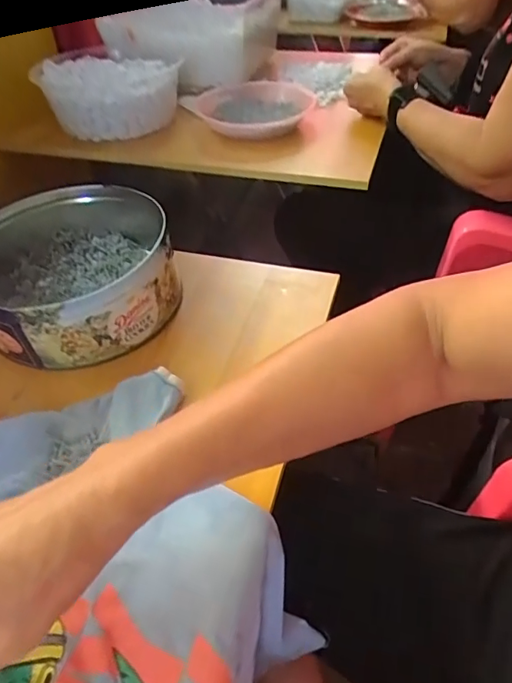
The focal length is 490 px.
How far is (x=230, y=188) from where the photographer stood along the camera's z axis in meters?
0.849

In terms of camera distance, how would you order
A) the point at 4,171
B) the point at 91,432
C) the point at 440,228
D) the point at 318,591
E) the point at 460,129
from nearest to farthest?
the point at 91,432
the point at 318,591
the point at 460,129
the point at 440,228
the point at 4,171

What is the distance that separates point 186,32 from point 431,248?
0.592 m

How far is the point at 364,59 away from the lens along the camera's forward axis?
1096 millimetres

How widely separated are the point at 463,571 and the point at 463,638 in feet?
0.163

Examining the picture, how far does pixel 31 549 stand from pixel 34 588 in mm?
16

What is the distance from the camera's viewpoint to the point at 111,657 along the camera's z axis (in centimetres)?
26.8

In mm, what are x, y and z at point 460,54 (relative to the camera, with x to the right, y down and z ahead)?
(352, -495, 845)

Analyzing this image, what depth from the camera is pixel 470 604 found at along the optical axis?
379mm

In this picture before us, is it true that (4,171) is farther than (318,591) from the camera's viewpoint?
Yes

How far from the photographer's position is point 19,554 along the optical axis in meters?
0.220

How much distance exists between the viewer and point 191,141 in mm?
768

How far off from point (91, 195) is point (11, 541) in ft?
1.242

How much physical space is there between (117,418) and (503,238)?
525 millimetres

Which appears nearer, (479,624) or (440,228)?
(479,624)

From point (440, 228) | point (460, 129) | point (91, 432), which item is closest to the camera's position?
point (91, 432)

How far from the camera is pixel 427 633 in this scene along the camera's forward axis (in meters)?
0.388

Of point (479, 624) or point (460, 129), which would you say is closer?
point (479, 624)

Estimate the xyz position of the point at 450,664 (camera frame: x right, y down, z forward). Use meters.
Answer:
(0.150, 0.249, 0.378)

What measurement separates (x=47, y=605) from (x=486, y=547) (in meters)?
0.321

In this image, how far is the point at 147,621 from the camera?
282 mm

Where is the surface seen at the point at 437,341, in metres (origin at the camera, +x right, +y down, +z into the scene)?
(0.107, 0.000, 0.289)

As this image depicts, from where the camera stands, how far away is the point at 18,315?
381 mm
